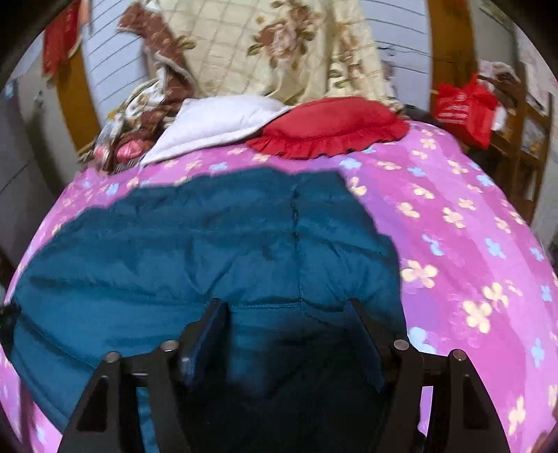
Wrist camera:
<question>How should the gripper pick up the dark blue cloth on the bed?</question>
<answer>Pinch a fold and lift gently</answer>
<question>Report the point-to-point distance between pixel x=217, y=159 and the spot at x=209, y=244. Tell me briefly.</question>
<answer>My estimate is 375 mm.</answer>
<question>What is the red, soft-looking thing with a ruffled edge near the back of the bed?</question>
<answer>A pillow</answer>
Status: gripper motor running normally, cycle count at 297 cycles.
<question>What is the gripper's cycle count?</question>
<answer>The cycle count is 297 cycles.</answer>
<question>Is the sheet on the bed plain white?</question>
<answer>No, the sheet is pink with a flower pattern.</answer>
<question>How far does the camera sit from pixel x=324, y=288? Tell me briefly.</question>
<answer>Roughly 113 mm.</answer>
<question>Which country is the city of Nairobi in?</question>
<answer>Kenya</answer>
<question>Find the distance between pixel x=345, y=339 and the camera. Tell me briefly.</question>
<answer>97 mm, roughly.</answer>
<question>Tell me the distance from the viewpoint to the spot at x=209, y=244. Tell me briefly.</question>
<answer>Somewhere near 134 mm.</answer>
